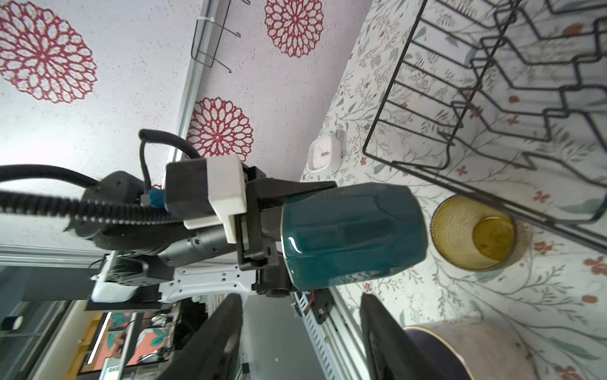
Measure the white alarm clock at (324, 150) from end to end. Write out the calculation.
Real span: about 10.1 cm
Edges: (324, 135), (324, 174)
Span in pixels = 174 - 135 = 39 px
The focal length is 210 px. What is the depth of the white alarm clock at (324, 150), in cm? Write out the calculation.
Distance from the camera = focal length * real span / span in pixels = 210 * 10.1 / 39 = 54.4 cm
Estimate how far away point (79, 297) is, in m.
0.722
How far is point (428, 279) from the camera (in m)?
0.311
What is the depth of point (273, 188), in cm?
19.7
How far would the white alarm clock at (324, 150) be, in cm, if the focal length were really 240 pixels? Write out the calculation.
Distance from the camera = focal length * real span / span in pixels = 240 * 10.1 / 39 = 62.2 cm
